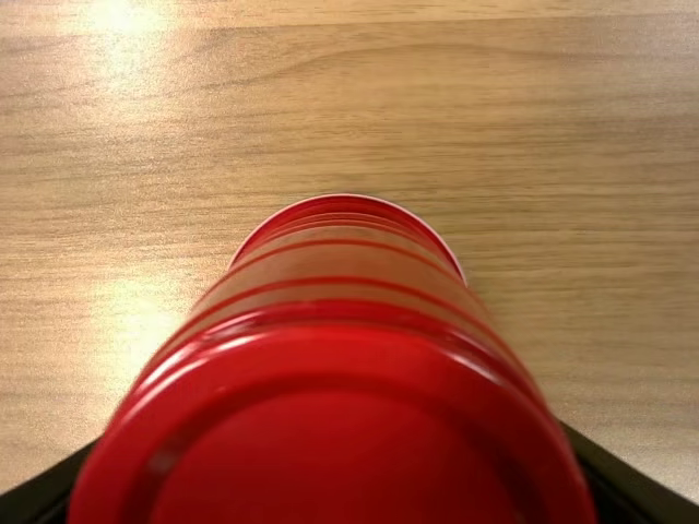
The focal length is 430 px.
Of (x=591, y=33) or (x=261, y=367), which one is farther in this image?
(x=591, y=33)

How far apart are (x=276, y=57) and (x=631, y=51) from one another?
0.126 metres

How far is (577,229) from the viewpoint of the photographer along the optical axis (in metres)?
0.156

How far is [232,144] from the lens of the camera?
155mm

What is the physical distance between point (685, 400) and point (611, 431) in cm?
3.0

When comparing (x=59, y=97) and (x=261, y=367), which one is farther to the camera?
(x=59, y=97)

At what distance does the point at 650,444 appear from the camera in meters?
0.164

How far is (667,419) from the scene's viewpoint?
0.163 m

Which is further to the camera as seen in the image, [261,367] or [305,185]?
[305,185]

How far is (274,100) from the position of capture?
153 mm

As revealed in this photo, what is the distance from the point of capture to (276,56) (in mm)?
151

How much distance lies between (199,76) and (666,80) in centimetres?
16.7

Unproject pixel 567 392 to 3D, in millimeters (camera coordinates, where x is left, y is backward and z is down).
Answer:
(-87, -162, 50)

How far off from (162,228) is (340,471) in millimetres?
132

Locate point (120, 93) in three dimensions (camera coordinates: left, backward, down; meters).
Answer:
(0.081, -0.153, -0.062)

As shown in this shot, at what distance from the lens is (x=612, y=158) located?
153mm

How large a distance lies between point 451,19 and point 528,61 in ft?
0.102

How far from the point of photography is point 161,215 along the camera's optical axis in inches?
6.23

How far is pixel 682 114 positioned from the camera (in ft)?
0.493

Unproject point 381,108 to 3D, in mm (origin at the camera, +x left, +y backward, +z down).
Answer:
(-14, -152, -56)

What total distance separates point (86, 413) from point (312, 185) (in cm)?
12.8
